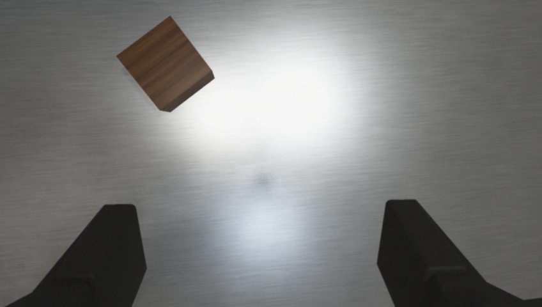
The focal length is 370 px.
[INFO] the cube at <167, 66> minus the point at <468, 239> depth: -0.067 m.
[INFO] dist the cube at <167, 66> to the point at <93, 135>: 0.074 m.
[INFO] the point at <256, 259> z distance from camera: 0.250 m.
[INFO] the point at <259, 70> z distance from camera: 0.240 m.
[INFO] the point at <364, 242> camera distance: 0.257 m.
